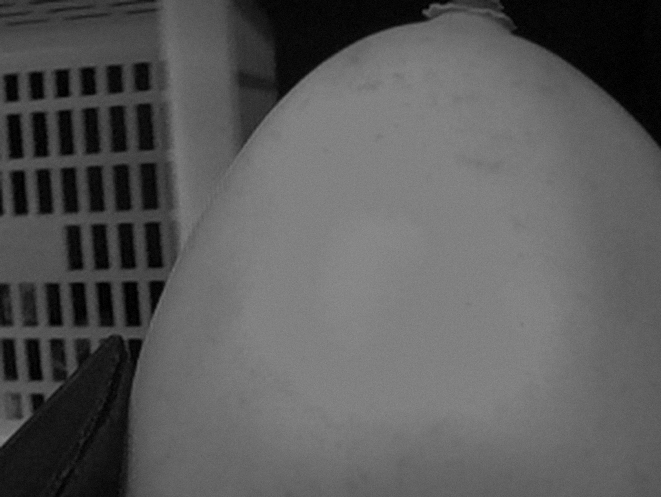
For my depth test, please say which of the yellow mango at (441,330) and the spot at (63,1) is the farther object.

I'd go with the spot at (63,1).

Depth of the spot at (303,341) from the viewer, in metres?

Looks like 0.069 metres.

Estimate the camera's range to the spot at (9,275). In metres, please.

0.433 metres from the camera.

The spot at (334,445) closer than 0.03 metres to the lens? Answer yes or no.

no

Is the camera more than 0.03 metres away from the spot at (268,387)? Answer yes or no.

yes

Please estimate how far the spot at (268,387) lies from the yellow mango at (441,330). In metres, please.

About 0.014 metres.

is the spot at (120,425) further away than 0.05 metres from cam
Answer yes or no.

yes

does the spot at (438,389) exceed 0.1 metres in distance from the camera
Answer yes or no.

no

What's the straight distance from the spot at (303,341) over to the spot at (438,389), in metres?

About 0.011 metres apart.

